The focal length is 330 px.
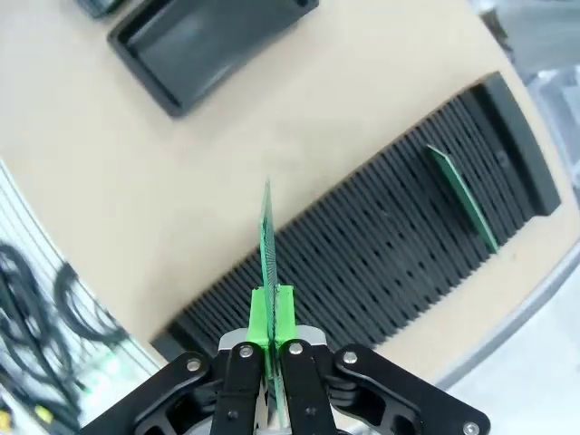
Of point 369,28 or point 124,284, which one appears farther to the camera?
point 124,284

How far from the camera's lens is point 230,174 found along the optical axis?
337mm

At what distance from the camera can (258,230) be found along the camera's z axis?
0.349 metres

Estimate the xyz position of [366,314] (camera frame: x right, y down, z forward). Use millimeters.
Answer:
(84, 100, 348)

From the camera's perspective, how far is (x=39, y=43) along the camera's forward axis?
0.293 meters

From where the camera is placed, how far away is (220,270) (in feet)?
1.173

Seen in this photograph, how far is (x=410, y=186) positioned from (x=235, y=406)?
0.961 ft

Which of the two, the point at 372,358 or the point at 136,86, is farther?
the point at 136,86

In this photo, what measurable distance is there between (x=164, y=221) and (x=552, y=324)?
177.1 cm

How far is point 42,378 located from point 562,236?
1.055m

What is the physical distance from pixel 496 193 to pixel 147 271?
41.1 cm

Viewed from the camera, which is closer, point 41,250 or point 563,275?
point 41,250

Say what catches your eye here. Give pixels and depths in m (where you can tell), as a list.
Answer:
- BCB (267, 238)
- rack (380, 258): 0.335 m

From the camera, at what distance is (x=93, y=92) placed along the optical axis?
313 mm

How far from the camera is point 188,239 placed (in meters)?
0.351

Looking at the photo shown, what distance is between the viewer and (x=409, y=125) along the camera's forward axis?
1.073 ft

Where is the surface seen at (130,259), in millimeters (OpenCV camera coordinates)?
(-189, 41, 355)

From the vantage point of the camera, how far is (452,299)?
369 mm
